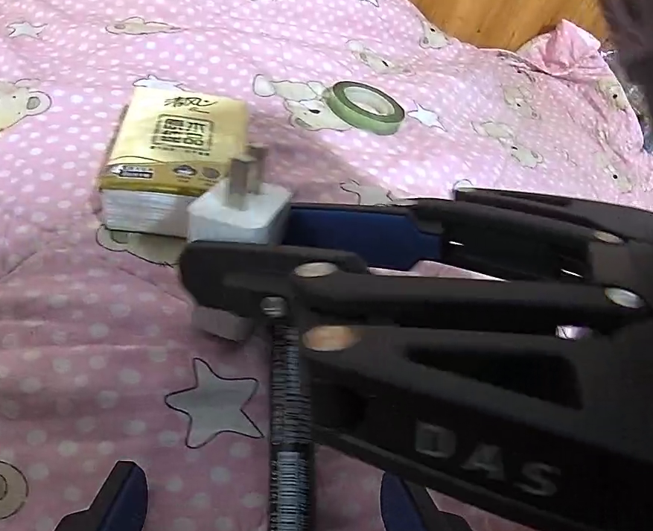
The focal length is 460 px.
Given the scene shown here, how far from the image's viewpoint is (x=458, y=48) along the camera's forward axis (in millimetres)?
442

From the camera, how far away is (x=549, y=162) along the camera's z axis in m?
0.35

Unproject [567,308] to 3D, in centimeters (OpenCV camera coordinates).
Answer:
(4.1, 0.6, 7.1)

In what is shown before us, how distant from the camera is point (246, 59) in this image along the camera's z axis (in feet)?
0.88

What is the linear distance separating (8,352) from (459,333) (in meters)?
0.13

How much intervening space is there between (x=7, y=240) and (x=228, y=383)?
0.10 metres

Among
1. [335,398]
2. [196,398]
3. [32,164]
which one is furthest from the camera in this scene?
[32,164]

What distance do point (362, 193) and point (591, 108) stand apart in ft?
1.62

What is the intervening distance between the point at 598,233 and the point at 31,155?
0.695 ft

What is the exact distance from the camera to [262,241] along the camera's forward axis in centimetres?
12.3

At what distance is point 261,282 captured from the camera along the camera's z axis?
0.340 ft

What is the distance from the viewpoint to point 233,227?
0.12 meters

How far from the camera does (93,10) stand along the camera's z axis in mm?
263

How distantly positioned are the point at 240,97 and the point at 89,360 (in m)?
0.17

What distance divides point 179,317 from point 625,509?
13.4 cm

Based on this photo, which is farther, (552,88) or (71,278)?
(552,88)

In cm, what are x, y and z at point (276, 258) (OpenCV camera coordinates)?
(-1.1, -0.2, 10.6)

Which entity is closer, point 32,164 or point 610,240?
point 610,240

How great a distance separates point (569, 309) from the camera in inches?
2.78

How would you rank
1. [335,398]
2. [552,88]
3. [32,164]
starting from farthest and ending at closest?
[552,88] > [32,164] > [335,398]

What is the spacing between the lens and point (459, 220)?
128mm

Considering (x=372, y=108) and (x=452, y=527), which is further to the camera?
(x=372, y=108)

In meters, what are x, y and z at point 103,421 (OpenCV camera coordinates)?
(-0.063, 0.043, 0.113)
